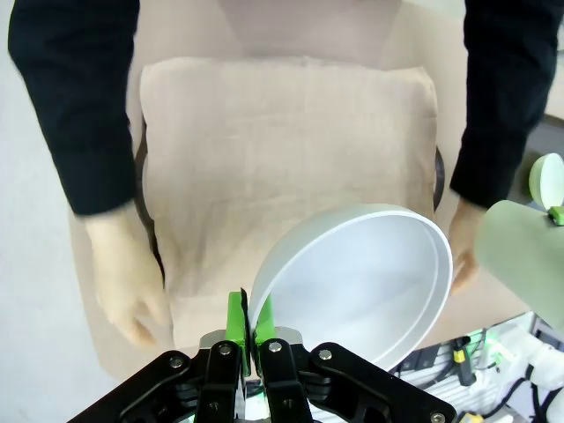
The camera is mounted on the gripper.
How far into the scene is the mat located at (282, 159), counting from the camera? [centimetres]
I'd say 40.8 cm.

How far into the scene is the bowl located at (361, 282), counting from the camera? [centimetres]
I'd say 17.4 cm.

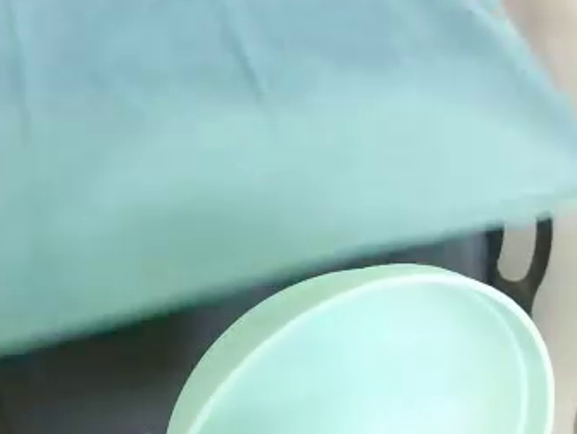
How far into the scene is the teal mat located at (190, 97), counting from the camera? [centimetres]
I'd say 32.9 cm.

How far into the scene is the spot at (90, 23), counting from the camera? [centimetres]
I'd say 32.4 cm.

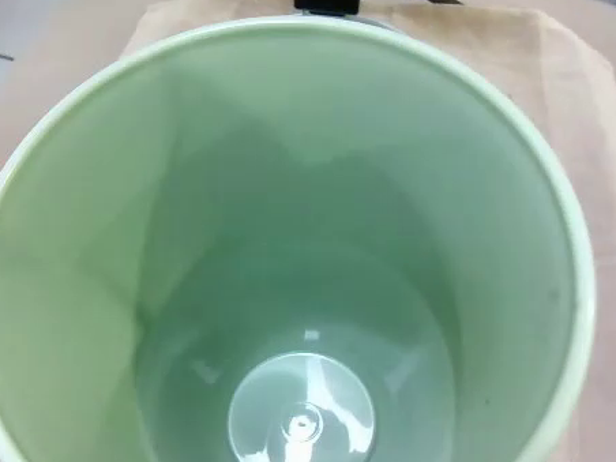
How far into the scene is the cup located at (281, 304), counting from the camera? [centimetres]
I'd say 15.1 cm.

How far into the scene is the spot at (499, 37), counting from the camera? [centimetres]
I'd say 32.2 cm.

